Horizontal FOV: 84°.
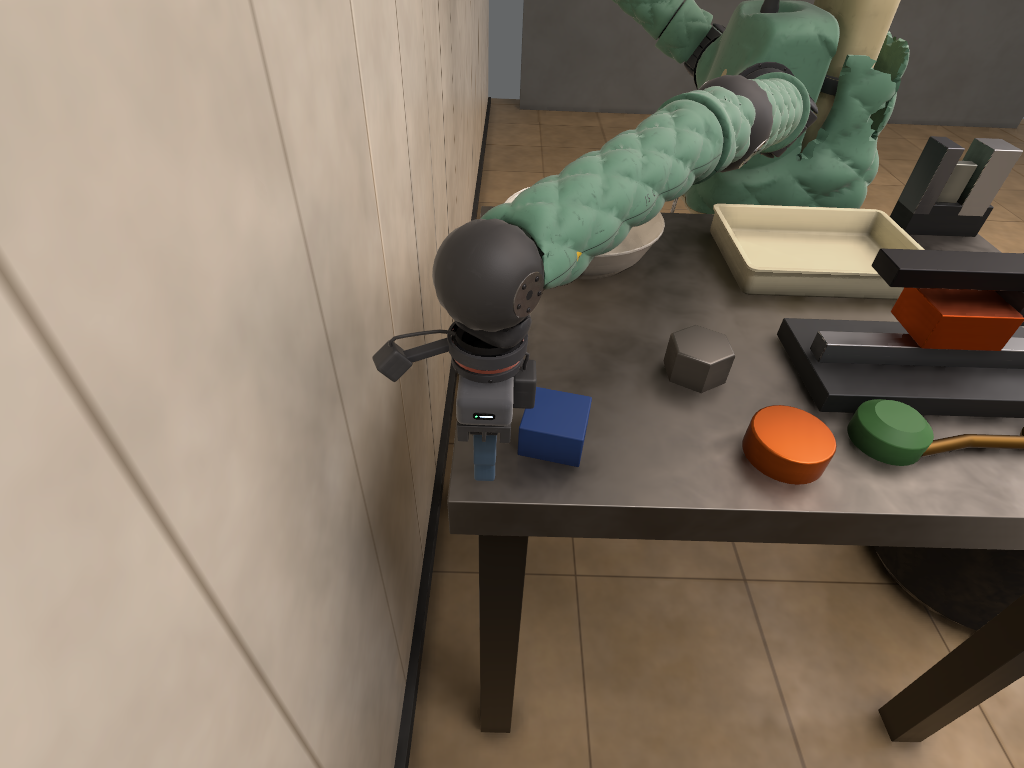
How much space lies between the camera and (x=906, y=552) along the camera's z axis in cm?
134.5

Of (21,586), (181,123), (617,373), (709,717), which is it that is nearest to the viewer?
(21,586)

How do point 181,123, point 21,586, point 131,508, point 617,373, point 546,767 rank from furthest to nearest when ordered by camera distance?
point 546,767 > point 617,373 > point 181,123 > point 131,508 > point 21,586

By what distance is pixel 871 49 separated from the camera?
1212 mm

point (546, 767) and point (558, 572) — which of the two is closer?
point (546, 767)

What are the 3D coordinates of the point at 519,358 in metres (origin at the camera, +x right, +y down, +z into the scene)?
(0.006, -0.022, 0.485)

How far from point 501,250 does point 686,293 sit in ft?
1.848

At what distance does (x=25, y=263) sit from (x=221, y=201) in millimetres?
160

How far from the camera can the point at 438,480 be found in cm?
155.2

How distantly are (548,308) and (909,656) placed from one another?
1.190 meters

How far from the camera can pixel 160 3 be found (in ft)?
0.951

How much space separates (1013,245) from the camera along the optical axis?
280.5 cm

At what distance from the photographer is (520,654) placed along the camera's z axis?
4.146 feet

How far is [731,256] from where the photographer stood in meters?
0.950

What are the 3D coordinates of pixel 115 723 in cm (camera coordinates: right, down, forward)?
(-18.9, 16.2, 27.3)

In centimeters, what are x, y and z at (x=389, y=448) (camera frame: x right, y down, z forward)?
(-19.6, 10.3, 91.7)

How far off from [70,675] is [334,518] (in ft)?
1.253

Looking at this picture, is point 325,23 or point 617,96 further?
point 617,96

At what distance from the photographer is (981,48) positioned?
12.643 ft

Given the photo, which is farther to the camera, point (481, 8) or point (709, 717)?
point (481, 8)

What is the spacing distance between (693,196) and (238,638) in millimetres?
1379

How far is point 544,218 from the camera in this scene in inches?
17.56

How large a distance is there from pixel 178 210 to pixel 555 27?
4186mm
